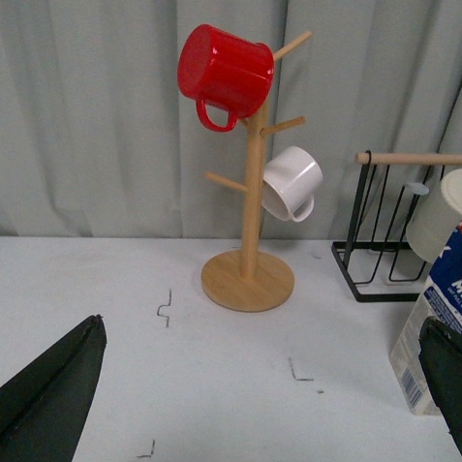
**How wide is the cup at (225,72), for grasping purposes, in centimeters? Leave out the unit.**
8.9

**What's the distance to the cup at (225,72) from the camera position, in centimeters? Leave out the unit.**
34.1

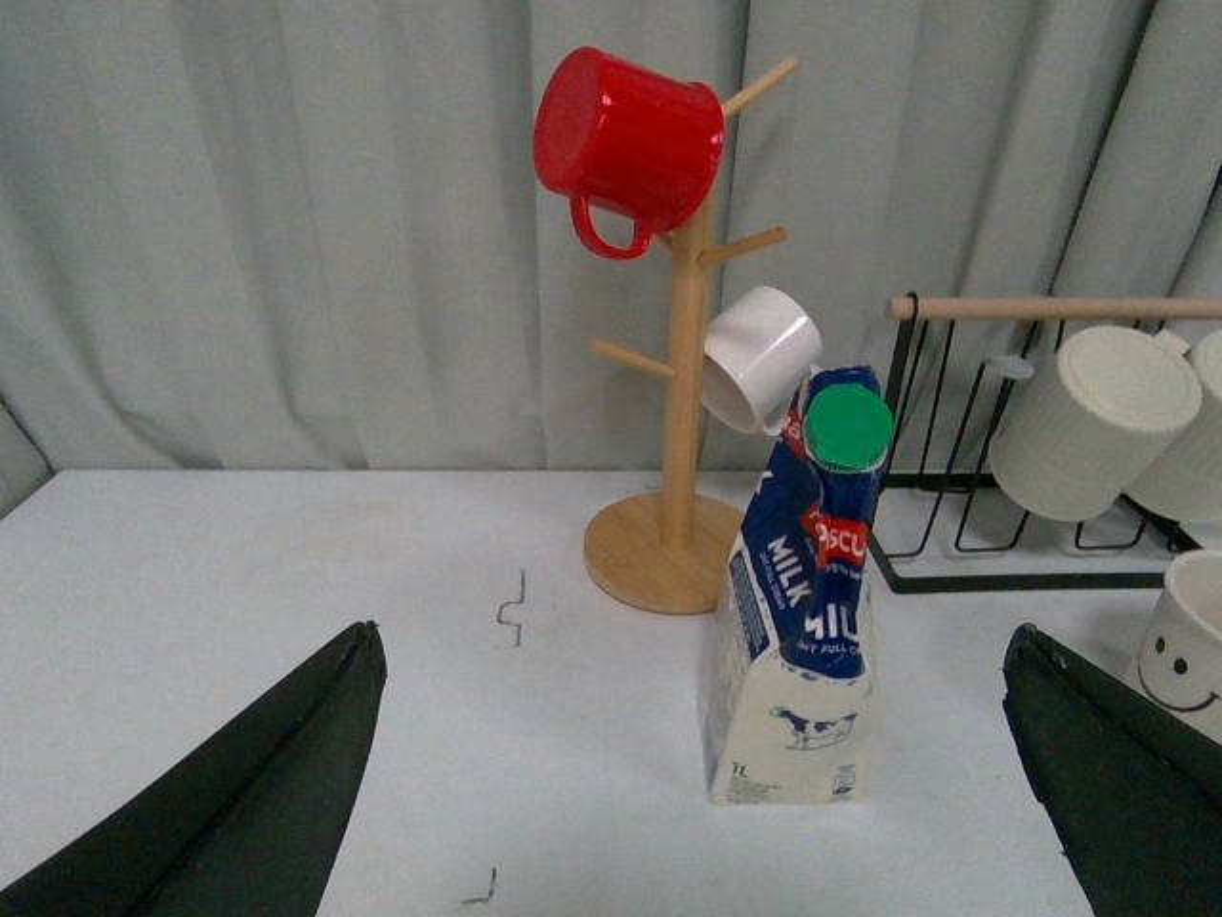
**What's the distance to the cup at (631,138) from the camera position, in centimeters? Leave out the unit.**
34.1

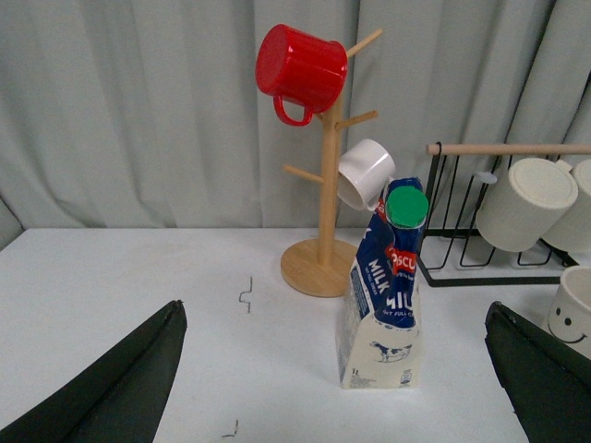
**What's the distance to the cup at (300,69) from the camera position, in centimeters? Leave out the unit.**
34.1

